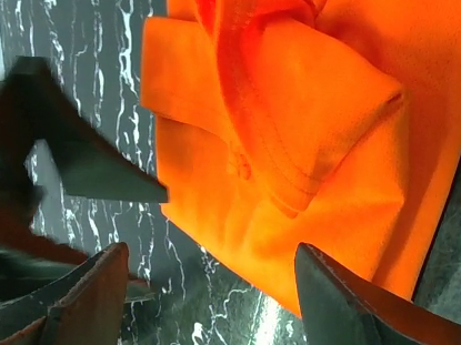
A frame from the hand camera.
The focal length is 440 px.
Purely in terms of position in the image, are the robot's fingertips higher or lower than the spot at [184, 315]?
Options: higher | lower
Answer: higher
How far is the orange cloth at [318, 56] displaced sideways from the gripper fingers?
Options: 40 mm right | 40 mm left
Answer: 40 mm right
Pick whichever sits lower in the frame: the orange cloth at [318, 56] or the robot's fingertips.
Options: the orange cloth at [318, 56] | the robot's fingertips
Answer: the robot's fingertips
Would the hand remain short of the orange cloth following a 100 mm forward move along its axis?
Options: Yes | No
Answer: No
